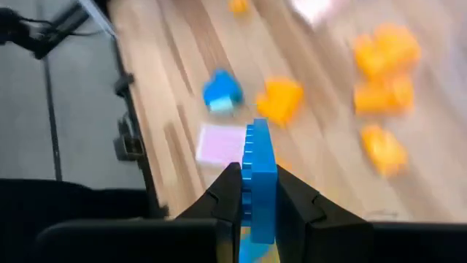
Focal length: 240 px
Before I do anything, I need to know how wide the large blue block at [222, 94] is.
approx. 6.7 cm
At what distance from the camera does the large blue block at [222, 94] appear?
approx. 40.3 cm
